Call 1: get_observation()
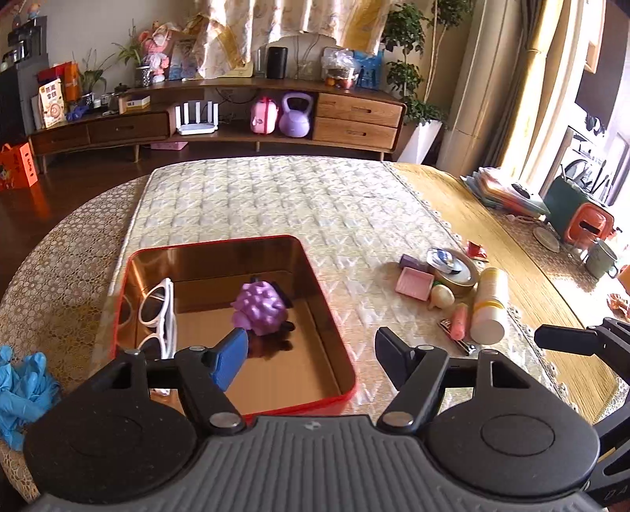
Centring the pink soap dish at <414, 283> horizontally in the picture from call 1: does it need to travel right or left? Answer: left
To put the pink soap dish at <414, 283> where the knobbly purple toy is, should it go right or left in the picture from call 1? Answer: left
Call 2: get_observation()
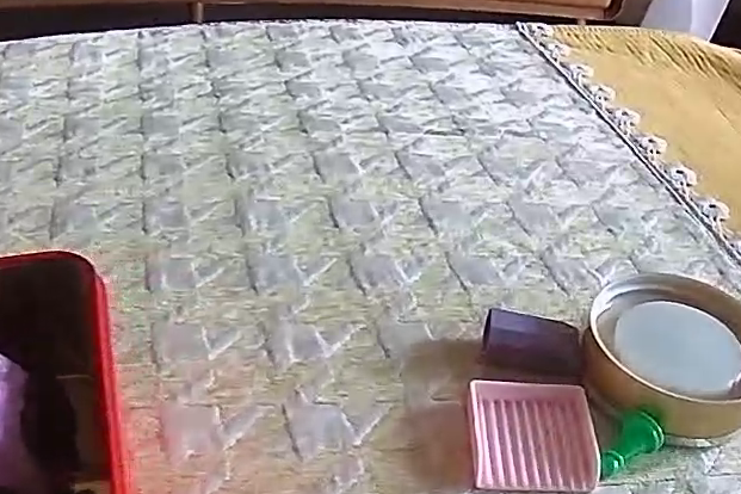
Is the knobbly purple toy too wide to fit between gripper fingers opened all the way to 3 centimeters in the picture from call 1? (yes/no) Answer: yes
